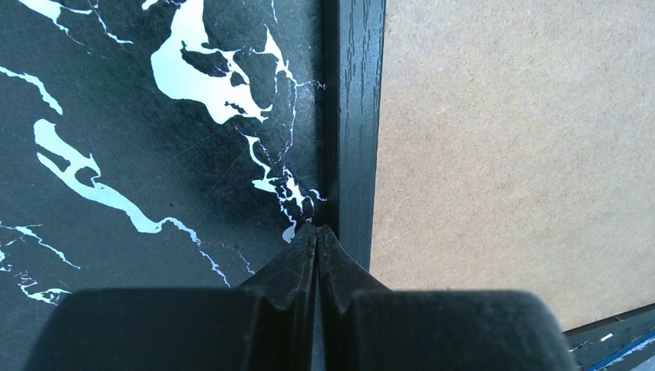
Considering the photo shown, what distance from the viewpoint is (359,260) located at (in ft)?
0.509

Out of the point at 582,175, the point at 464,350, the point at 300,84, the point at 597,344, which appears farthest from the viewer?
the point at 597,344

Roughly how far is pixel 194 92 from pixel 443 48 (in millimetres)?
88

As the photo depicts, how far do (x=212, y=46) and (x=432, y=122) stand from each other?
0.086 meters

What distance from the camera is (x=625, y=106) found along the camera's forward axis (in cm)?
15.5

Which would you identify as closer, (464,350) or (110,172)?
(464,350)

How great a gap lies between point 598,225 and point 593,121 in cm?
7.7

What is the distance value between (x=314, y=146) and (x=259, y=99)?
0.092ft

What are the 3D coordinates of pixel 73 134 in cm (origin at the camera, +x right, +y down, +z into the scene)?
(-7.9, -1.7, 10.5)

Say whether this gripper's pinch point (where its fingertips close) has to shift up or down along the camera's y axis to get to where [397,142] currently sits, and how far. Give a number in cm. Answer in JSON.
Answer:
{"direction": "up", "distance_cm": 3.6}

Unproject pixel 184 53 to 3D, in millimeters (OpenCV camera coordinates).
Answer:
(-42, -42, 103)

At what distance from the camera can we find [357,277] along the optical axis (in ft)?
0.279

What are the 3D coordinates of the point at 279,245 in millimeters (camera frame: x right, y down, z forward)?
(-18, 25, 149)

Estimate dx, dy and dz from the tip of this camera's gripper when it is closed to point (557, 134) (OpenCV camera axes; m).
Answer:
(0.111, -0.043, 0.003)

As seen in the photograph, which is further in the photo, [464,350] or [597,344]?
[597,344]

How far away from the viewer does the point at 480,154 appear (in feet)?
0.481

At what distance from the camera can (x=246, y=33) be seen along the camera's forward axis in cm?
10.5

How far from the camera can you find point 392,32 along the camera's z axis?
0.112m

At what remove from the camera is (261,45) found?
0.108 meters

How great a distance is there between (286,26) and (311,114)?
31mm

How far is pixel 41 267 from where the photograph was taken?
122 millimetres

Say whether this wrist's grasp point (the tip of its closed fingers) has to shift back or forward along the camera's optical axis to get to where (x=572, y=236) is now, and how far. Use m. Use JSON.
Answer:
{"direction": "forward", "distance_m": 0.045}

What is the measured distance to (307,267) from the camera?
3.70 inches

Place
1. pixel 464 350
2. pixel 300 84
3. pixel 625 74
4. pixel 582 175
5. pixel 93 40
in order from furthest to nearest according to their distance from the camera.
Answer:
pixel 582 175 → pixel 625 74 → pixel 300 84 → pixel 93 40 → pixel 464 350

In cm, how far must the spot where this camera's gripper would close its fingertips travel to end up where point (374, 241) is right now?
2.8
